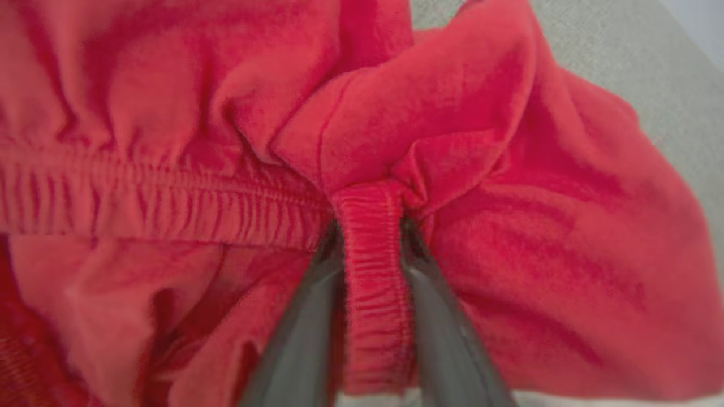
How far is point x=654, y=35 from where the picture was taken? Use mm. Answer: 112 mm
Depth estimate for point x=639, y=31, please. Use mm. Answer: 111 mm
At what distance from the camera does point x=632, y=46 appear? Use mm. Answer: 110 mm
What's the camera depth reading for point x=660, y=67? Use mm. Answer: 109 mm
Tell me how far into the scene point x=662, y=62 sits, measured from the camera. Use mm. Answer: 109 mm
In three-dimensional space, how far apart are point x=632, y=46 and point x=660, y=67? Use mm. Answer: 15 mm
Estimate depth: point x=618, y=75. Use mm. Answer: 106 mm
